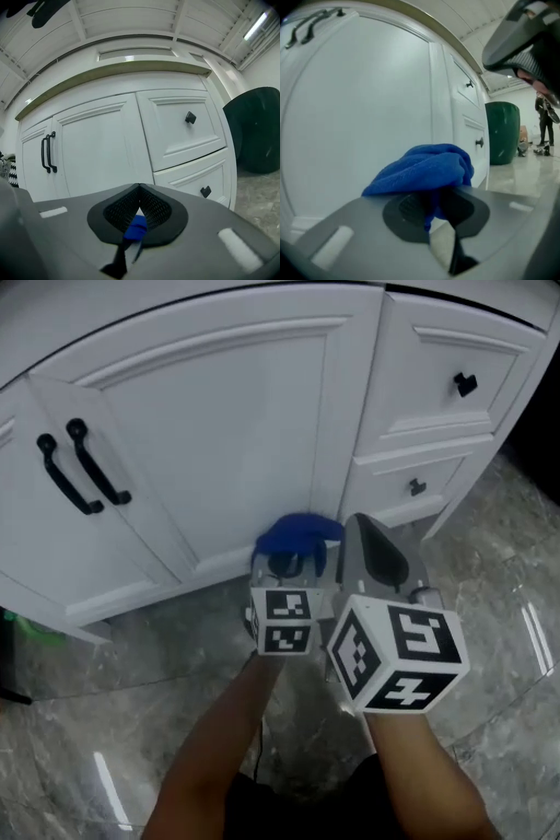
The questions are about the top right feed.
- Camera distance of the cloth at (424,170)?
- Approx. 0.073 metres.
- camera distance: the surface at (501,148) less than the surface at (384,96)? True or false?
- False.
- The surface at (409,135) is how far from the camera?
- Approx. 0.105 metres.
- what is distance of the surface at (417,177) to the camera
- Approx. 0.071 metres.
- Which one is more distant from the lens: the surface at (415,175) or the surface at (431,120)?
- The surface at (431,120).
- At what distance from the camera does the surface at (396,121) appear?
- Approx. 0.097 metres.
